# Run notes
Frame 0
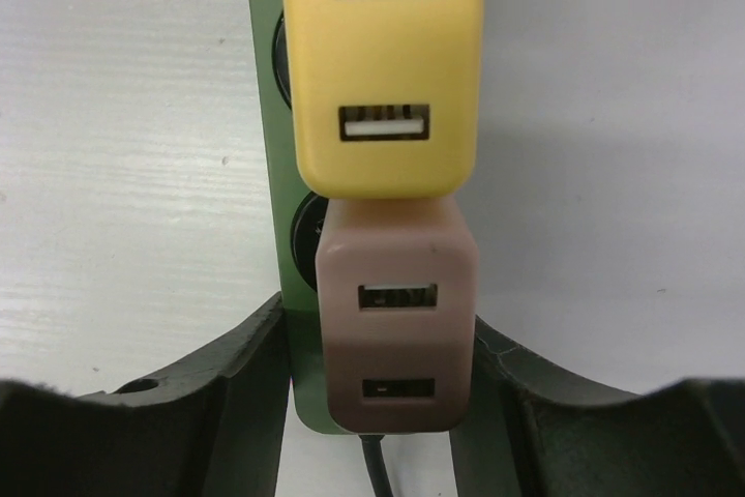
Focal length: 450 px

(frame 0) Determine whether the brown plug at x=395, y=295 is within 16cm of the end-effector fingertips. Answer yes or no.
Yes.

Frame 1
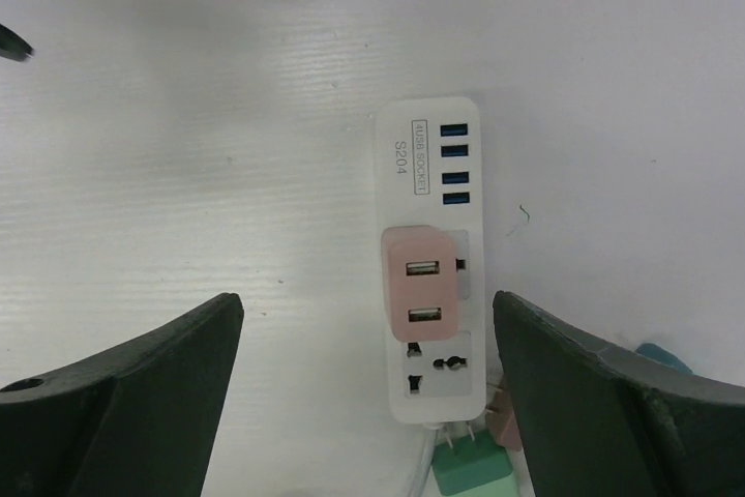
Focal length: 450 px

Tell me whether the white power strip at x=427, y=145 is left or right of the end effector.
Right.

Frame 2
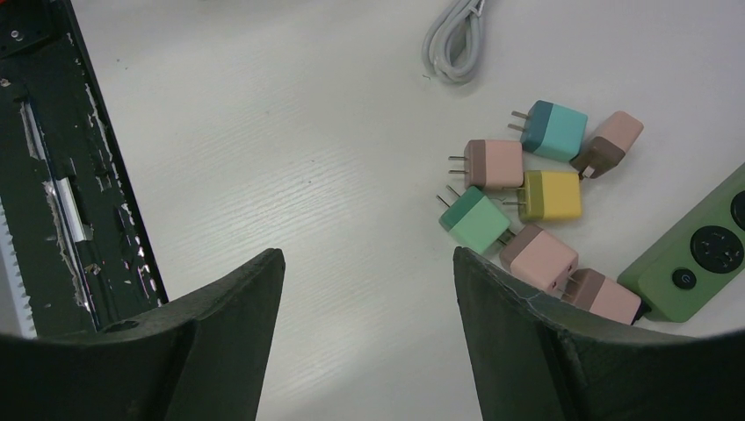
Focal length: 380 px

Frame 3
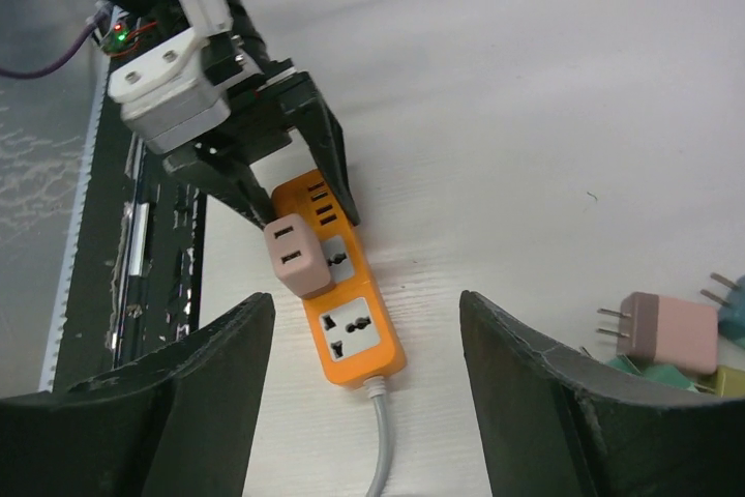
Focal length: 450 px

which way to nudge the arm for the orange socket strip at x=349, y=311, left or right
Left.

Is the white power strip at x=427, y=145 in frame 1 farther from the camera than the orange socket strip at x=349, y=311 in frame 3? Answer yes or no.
No.

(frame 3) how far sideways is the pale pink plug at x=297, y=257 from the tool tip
Left 4.1cm.

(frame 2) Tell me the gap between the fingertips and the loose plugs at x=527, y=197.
21.2cm.

